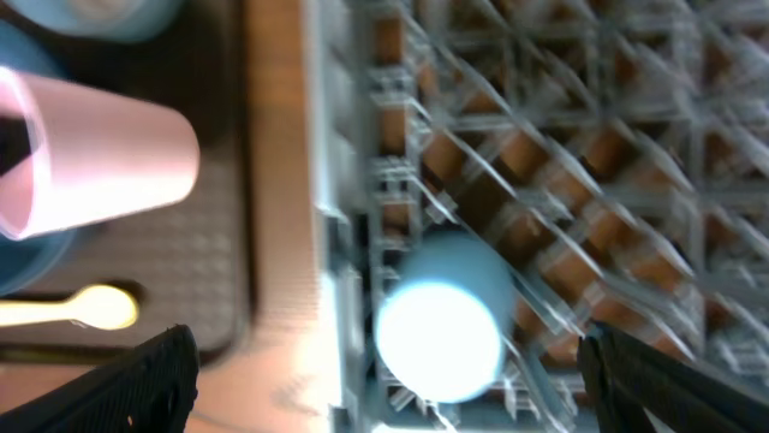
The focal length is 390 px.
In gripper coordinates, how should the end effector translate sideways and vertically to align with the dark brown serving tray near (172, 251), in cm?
left: 16.6 cm and down: 8.2 cm

